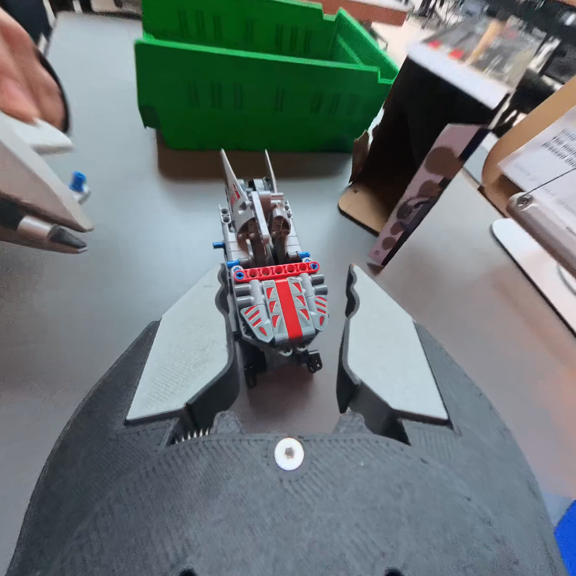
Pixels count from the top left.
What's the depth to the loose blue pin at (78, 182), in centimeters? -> 12 cm
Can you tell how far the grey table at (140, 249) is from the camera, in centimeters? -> 22 cm
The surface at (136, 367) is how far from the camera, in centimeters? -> 7 cm
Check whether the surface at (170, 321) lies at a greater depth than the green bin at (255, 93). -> nope
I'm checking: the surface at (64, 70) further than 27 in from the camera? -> nope
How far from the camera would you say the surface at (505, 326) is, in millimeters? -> 250 mm
